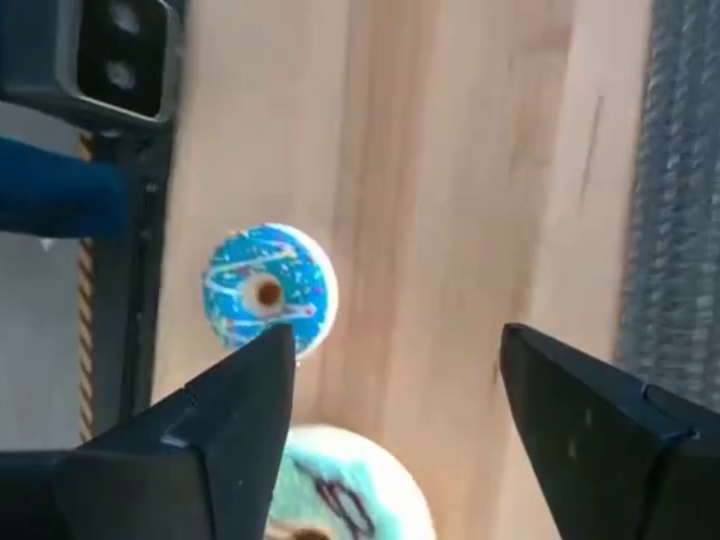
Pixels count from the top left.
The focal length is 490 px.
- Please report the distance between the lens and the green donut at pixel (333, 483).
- 156 mm
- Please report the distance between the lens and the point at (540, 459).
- 89 mm
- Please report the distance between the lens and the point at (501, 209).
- 157 mm
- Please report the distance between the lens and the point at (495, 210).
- 158 mm
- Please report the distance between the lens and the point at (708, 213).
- 143 mm
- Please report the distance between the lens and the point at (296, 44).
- 170 mm
